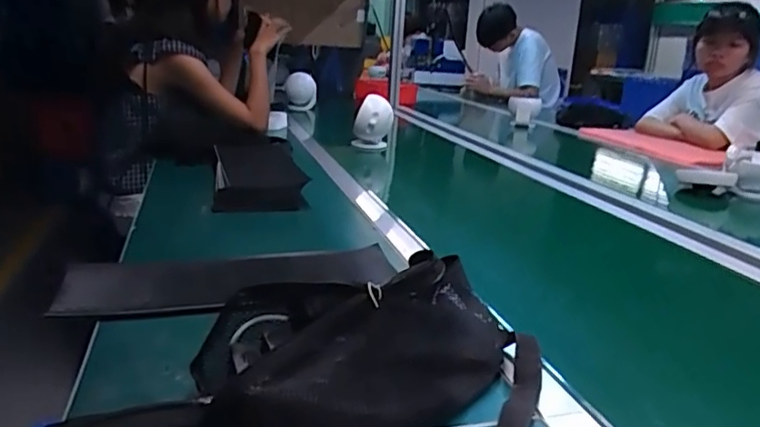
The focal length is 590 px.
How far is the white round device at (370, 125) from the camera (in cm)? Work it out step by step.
Endpoints: (372, 93), (372, 150)
Real size ≈ 14.5 cm
Size in the image = 150 − 93 = 57 px
Distance = focal length × real size / size in the image = 590 × 14.5 / 57 = 150.1 cm
